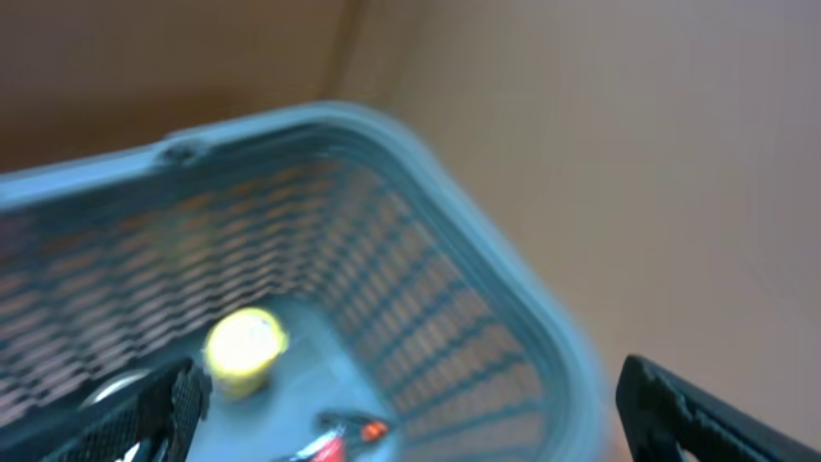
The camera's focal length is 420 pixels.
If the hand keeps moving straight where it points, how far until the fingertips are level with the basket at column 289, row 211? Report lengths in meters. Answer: 0.280 meters
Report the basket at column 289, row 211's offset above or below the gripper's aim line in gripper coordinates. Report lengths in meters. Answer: 0.078 meters down
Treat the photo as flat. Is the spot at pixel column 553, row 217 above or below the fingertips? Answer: above
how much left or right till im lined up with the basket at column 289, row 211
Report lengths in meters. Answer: 0.112 meters to the left
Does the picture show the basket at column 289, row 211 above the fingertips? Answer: yes
